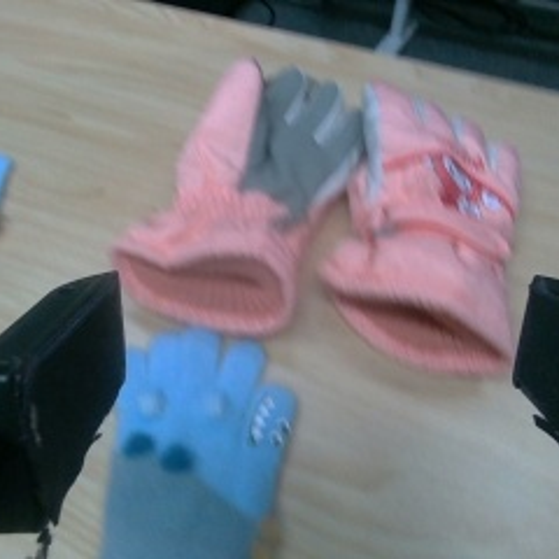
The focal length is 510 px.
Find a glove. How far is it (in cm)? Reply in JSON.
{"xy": [415, 273], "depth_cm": 22.7}
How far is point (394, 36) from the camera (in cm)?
156.2
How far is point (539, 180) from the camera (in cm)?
33.9
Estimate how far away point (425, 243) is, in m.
0.240
